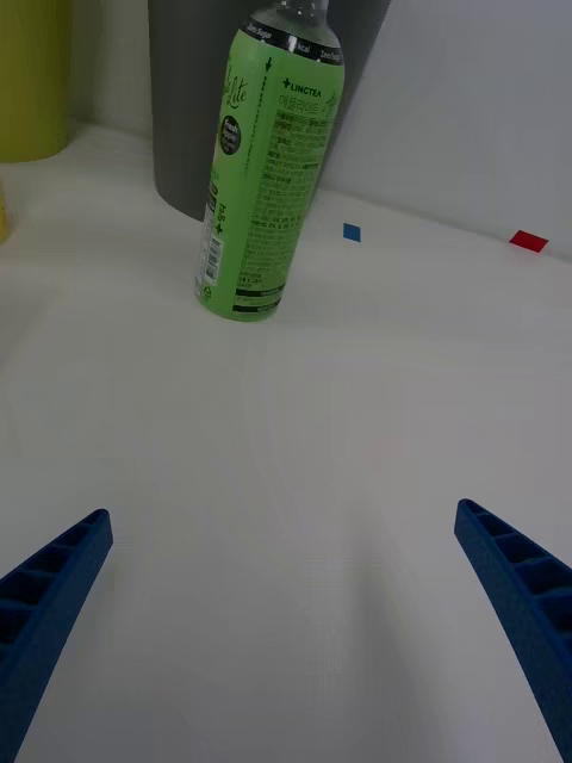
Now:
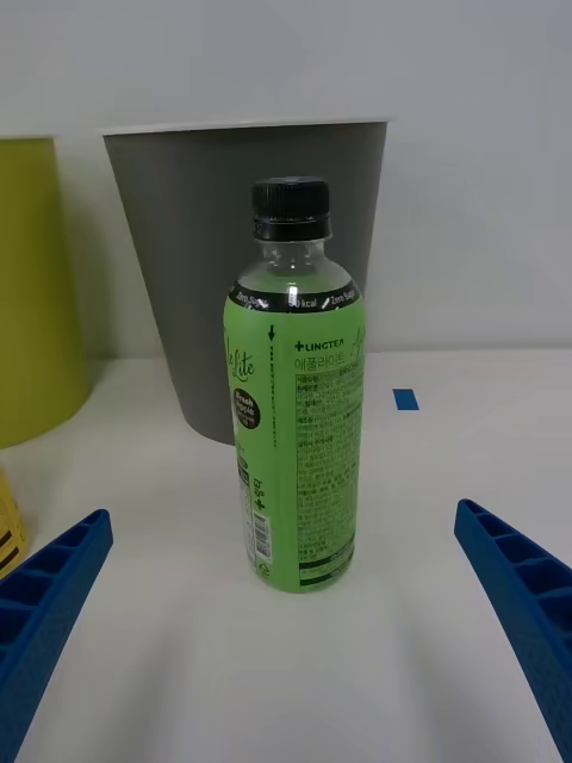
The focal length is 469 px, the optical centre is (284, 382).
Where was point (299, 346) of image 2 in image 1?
[287, 83]
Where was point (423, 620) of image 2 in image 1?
[316, 355]
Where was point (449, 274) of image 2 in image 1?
[423, 136]
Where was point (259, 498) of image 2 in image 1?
[219, 223]
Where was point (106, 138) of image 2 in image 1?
out of view
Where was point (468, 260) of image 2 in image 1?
[444, 127]
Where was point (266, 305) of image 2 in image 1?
[270, 38]
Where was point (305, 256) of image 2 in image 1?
[311, 8]
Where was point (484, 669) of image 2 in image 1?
[348, 386]
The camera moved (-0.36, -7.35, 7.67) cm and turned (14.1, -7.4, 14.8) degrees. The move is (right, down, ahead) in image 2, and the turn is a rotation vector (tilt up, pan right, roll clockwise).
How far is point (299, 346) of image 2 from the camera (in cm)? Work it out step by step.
Same point in image 1: (287, 83)
Lens distortion: small
Without the rotation = (287, 83) rotated by (-14.1, 7.4, -14.8) degrees = (289, 225)
Shift in y = 225 - 346 = -121 px
Pixels from centre = 225 - 382 = -157 px
Depth = (focal length * move down - pixels from centre * move ahead) / shift = (469 * (-7.35) - (-157) * 7.67) / (-121) = (-3447.15 - (-1204.19)) / (-121) = -2242.96 / (-121) = 18.5 cm
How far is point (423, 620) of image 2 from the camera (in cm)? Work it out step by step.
Same point in image 1: (316, 355)
Lens distortion: small
Without the rotation = (316, 355) rotated by (-14.1, 7.4, -14.8) degrees = (385, 455)
Shift in y = 455 - 620 = -165 px
Pixels from centre = 455 - 382 = 73 px
Depth = (focal length * move down - pixels from centre * move ahead) / shift = (469 * (-7.35) - 73 * 7.67) / (-165) = (-3447.15 - 559.91) / (-165) = -4007.06 / (-165) = 24.3 cm
